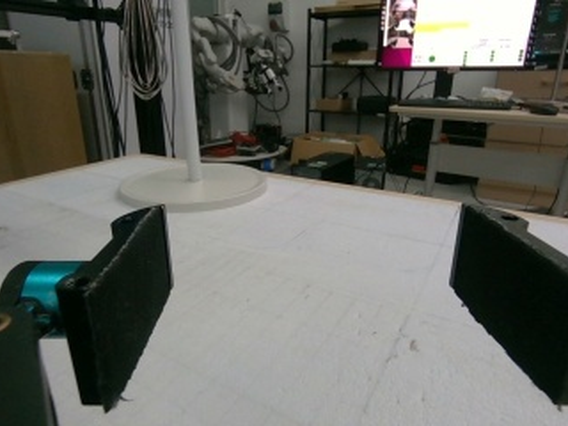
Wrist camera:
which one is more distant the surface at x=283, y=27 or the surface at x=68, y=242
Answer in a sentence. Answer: Between the surface at x=283, y=27 and the surface at x=68, y=242, the one lying at greater depth is the surface at x=283, y=27.
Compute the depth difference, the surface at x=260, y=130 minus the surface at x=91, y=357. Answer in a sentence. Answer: Relative to the surface at x=91, y=357, the surface at x=260, y=130 is further back by 10.9 feet.
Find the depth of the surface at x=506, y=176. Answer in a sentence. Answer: The distance from the camera to the surface at x=506, y=176 is 6.1 feet.
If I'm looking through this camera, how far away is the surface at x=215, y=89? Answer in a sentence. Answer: Relative to the camera, the surface at x=215, y=89 sits at a depth of 10.4 feet.
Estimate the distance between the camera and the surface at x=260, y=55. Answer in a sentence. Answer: The surface at x=260, y=55 sits 10.7 feet from the camera.
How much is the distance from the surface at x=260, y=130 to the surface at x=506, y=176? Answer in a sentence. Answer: A string stretched from the surface at x=260, y=130 to the surface at x=506, y=176 would measure 6.8 feet.
